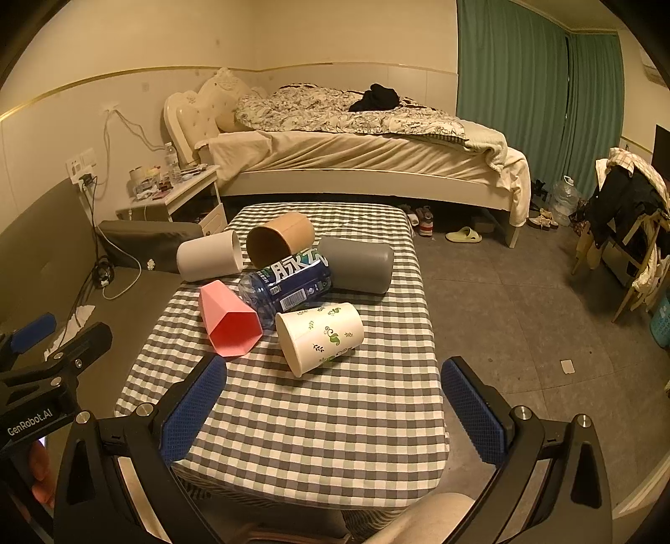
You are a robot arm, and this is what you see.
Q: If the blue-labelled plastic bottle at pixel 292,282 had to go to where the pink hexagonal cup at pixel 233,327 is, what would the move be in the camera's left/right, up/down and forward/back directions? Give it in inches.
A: 2.6 inches left, 2.1 inches down, 1.1 inches back
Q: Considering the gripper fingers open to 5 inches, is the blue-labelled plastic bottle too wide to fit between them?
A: Nope
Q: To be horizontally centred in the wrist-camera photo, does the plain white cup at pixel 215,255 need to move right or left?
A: Right
